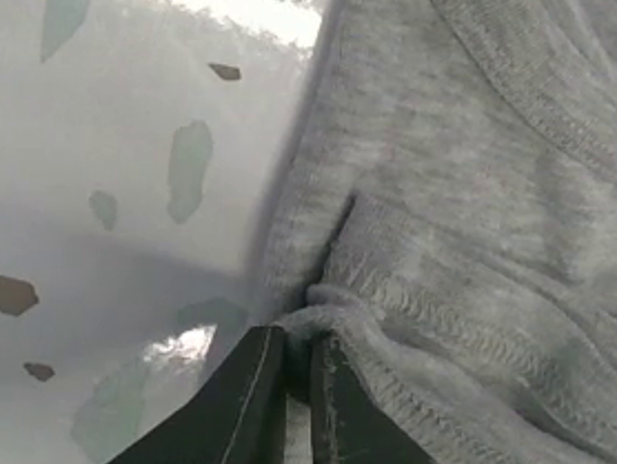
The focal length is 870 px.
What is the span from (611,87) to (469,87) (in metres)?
0.028

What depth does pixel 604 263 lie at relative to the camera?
0.180m

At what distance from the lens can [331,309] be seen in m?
0.156

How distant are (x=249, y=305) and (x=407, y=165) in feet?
0.129

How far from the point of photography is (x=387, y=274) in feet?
0.532

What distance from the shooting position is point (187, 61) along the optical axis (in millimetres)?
143

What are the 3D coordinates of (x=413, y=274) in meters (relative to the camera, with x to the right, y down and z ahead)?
(0.020, 0.008, 0.164)

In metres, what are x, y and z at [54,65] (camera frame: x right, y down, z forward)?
(-0.039, -0.026, 0.135)

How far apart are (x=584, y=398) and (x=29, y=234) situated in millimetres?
113

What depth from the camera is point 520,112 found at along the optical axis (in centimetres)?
16.1

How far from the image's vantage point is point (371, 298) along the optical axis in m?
0.162

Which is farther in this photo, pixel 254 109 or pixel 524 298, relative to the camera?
pixel 524 298

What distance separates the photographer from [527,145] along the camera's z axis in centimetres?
16.7

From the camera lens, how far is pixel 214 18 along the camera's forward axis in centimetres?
14.2

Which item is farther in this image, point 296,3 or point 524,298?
point 524,298

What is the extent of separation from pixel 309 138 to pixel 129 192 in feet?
0.108

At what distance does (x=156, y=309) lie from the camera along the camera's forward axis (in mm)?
155

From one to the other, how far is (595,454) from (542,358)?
26 millimetres

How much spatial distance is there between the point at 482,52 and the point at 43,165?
0.079m

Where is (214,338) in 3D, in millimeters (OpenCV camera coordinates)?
(-17, 19, 161)

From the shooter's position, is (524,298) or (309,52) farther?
(524,298)
